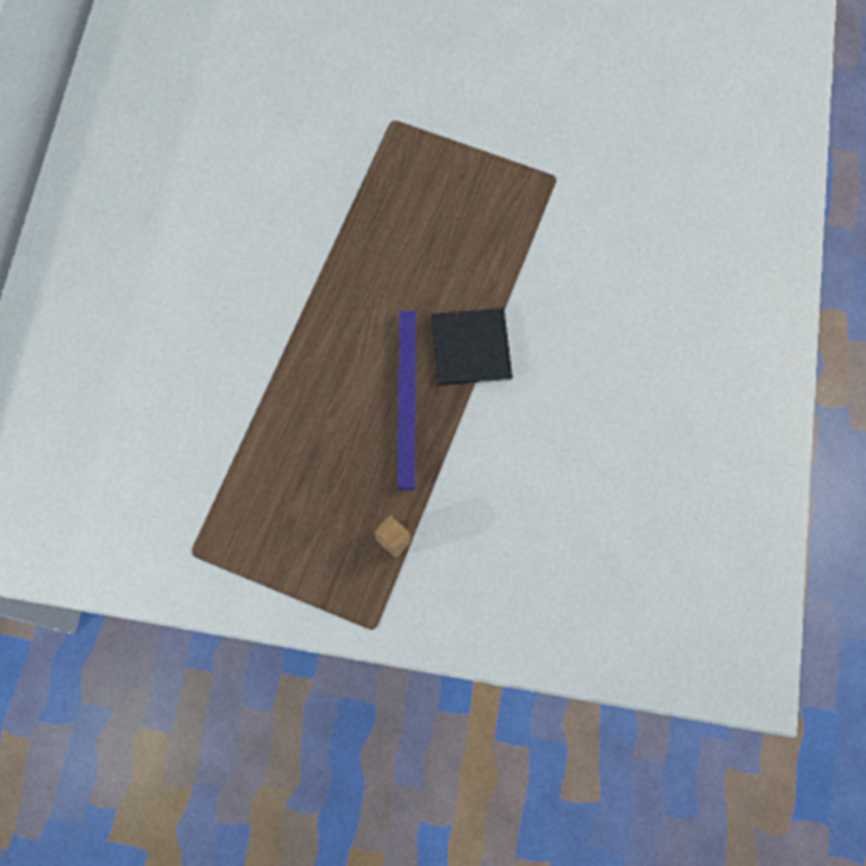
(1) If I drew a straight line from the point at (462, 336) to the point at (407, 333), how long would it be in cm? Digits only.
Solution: 6
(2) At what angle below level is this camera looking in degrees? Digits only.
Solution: 74
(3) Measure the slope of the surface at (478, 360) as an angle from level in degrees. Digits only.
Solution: 0
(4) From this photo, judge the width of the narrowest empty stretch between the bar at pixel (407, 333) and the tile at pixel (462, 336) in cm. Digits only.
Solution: 2
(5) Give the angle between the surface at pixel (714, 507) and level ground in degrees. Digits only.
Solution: 0
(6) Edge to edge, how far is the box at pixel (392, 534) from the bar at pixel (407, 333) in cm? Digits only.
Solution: 4
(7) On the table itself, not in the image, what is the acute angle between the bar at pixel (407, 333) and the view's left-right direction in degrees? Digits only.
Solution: 90
